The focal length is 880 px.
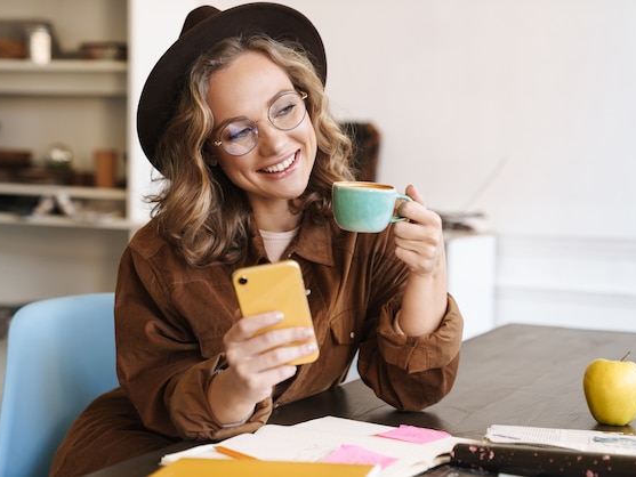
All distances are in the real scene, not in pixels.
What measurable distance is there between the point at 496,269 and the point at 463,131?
66 centimetres

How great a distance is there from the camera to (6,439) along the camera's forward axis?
5.50 feet

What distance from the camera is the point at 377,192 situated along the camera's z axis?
1380mm

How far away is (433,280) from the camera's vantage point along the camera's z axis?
1.53 metres

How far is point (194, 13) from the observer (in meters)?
1.80

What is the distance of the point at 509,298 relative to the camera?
4073mm

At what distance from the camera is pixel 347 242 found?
1.76 metres

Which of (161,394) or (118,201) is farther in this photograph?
(118,201)

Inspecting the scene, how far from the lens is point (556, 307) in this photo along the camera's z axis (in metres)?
3.99

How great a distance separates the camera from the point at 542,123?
3.95 metres

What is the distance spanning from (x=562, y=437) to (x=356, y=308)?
1.81ft

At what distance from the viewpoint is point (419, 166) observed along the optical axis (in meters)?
4.22

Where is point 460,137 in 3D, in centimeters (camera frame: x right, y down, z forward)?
(67, -47, 412)

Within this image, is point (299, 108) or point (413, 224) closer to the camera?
point (413, 224)

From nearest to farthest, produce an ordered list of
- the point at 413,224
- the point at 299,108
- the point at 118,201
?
the point at 413,224 → the point at 299,108 → the point at 118,201

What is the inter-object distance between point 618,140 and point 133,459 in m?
3.07

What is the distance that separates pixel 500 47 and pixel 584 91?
0.43m

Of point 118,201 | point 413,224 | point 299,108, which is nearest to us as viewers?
point 413,224

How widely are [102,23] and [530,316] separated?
2.57 meters

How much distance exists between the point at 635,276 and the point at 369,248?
7.94 feet

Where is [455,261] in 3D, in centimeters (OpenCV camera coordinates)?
(57, 10, 368)

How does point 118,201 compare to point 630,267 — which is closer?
point 630,267

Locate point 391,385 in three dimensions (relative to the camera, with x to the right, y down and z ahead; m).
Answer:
(0.13, 0.26, 1.59)
